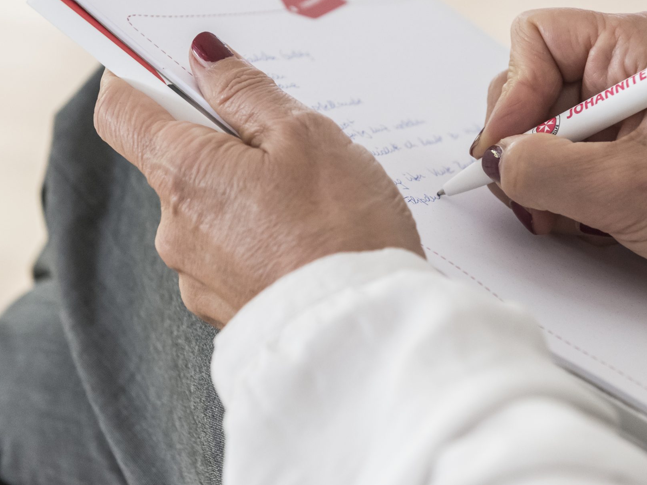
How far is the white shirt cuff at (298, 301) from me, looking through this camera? 26.5 cm.
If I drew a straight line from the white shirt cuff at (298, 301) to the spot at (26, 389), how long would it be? 24.0 cm.
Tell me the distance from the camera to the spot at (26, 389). 44.9 cm.
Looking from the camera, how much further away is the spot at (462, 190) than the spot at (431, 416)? 13.0 cm.
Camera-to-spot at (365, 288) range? 26.2 cm.
